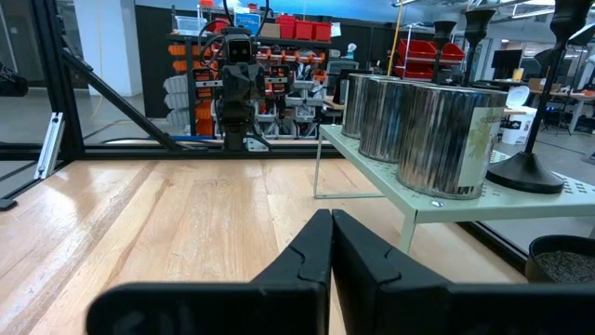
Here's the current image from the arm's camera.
Distance of the point at (x=89, y=113) from the lens in mm? Roughly is fine. Reply in plain English.
The camera is 3747 millimeters from the point at (x=89, y=113).
How far off is the point at (x=270, y=183) from whoever took this picture in mm? Roughly is fine. Reply in plain English.
Around 620 millimeters.
Along the viewing direction, how far away is the point at (x=39, y=38) in mm? Roughly is fine. Reply in plain English.
Depth: 579 millimeters.
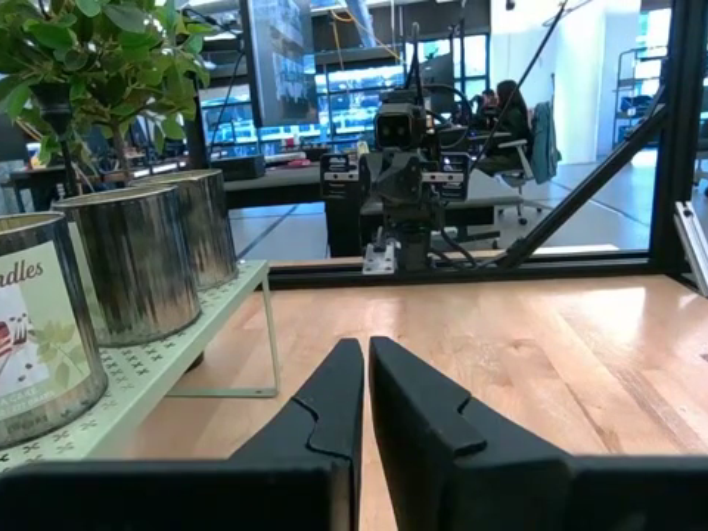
Distance of the point at (x=620, y=441) from the lens in mm? Roughly is fine. Reply in plain English.
The camera is 380 millimeters from the point at (x=620, y=441).
How far off is the point at (x=341, y=413) from whoever took this picture in mm? Roughly is fine. Reply in plain English.
Around 69 millimeters.
Along the viewing direction, how far away is the point at (x=567, y=496) in mm? Roughly is fine. Reply in plain English.
Depth: 37 millimeters.
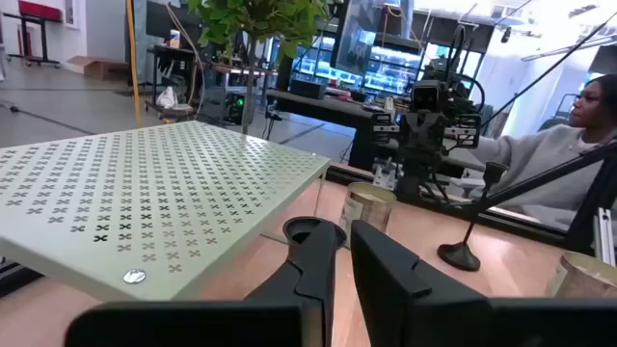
Distance of the point at (x=19, y=190) from the lens in mm? Roughly is fine. Reply in plain English.
The camera is 196 millimeters from the point at (x=19, y=190).
How far off is the point at (x=492, y=275) from whoever took this picture in mm? Roughly is fine. Reply in plain English.
Around 491 millimeters.
Along the viewing direction, how far away is the point at (x=88, y=163) in mm? Roughly is fine. Reply in plain English.
Depth: 257 millimeters.
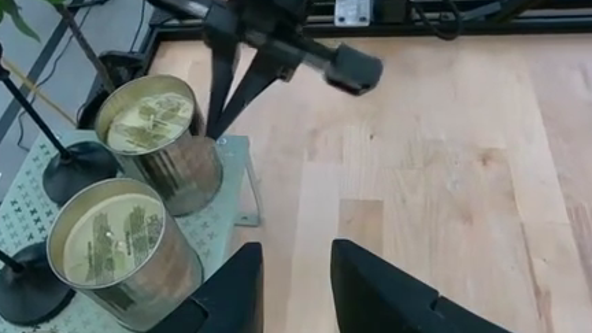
Distance of the point at (x=452, y=122) from the lens in mm? Roughly is fine. Reply in plain English.
The camera is 578 millimeters from the point at (x=452, y=122).
How far off is the point at (x=555, y=170) from whoever took this picture in mm? Roughly is fine. Reply in plain English.
Around 528 millimeters.
Along the viewing direction, how far away is the point at (x=185, y=7) in mm? Roughly is fine. Reply in plain English.
Depth: 316 millimeters.
